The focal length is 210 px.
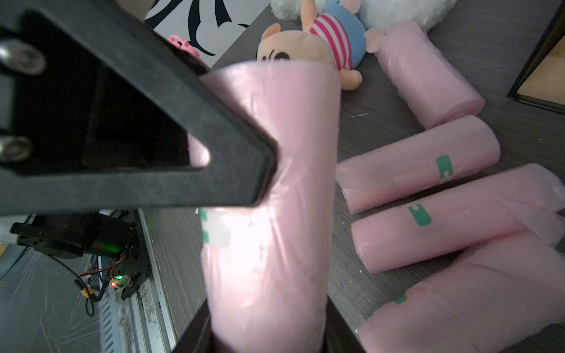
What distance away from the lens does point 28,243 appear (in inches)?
10.86

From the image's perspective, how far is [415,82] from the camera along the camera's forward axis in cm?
24.7

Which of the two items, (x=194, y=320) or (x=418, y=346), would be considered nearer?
(x=194, y=320)

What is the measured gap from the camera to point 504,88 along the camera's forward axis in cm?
23.9

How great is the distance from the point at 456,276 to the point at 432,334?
0.139ft

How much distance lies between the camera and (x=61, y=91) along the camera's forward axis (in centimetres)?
6.0

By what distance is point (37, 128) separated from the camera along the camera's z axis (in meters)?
0.058

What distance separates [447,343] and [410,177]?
11.6 cm

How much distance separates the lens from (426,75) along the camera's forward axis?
239mm

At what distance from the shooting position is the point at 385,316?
174mm

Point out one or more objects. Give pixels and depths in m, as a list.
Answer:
- pink roll (268, 262): 0.056 m

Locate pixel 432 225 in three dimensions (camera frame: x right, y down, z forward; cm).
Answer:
(12.1, 3.7, 18.1)

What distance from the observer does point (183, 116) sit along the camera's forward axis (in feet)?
0.161

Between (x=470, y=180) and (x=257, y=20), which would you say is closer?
(x=470, y=180)

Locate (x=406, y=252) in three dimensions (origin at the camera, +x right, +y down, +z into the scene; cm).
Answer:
(10.2, 5.9, 18.3)

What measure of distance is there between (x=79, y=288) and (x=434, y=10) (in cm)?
70.3

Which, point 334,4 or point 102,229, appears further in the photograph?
point 102,229

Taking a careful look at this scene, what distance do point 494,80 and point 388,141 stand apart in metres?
0.121
